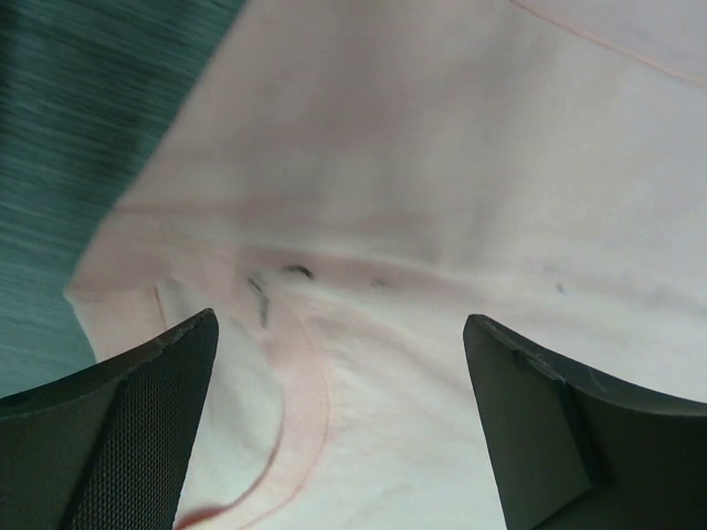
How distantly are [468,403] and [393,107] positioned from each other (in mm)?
141

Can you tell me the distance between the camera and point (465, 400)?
0.681 ft

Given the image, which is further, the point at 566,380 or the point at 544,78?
the point at 544,78

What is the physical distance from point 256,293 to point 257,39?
9.1cm

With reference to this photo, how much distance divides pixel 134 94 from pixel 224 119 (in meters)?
0.029

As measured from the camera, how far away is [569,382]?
0.085 meters

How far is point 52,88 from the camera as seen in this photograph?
13.6 centimetres

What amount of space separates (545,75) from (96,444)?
163 millimetres

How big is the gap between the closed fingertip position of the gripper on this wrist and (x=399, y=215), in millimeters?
45

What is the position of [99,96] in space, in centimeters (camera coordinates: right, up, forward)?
(-8.2, 5.5, 13.8)

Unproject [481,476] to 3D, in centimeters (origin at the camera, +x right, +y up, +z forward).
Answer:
(6.8, -11.3, 23.3)

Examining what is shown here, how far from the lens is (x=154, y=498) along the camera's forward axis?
99 mm

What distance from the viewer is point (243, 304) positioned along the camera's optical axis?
0.573ft

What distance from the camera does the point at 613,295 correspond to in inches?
7.41

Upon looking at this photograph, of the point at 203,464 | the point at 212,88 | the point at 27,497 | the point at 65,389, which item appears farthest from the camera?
the point at 203,464

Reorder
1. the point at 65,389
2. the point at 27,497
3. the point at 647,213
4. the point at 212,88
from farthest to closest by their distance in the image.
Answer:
the point at 647,213, the point at 212,88, the point at 65,389, the point at 27,497

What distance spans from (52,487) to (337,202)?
0.118 m

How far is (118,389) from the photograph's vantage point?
0.275 ft

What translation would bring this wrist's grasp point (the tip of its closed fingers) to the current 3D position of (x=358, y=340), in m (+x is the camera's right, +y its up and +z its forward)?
(0.005, -0.013, 0.038)

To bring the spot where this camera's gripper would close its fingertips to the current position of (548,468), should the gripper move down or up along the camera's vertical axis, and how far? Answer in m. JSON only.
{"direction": "down", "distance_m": 0.024}

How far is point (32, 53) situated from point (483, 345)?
0.164 m

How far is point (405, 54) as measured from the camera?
141 millimetres

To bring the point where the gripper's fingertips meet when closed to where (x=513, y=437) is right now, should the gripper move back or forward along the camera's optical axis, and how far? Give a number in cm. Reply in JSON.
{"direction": "back", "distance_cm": 4.1}

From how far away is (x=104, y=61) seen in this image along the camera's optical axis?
134 millimetres

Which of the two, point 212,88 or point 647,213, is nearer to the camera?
point 212,88

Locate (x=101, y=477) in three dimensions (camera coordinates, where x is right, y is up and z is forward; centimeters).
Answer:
(-4.6, -3.8, 7.8)

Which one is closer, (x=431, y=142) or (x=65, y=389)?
(x=65, y=389)
